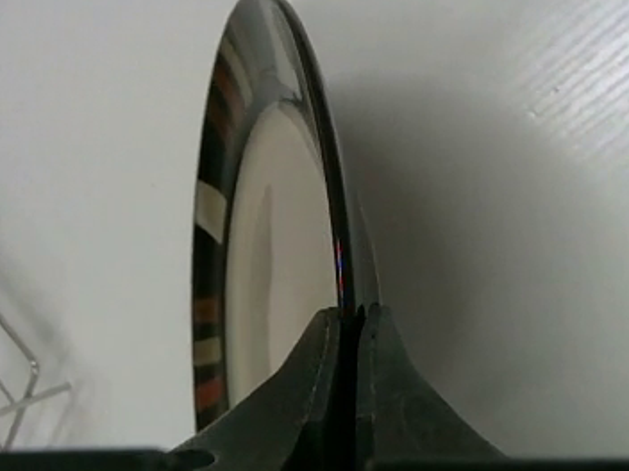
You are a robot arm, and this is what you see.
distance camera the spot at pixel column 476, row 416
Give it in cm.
about 26.2 cm

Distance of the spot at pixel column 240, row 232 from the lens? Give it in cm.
about 25.5 cm

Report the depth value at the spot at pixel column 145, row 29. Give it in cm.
about 37.1 cm

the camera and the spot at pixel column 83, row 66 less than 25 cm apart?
no

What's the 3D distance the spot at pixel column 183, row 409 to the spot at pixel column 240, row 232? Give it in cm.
about 13.8 cm

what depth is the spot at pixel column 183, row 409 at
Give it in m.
about 0.356 m

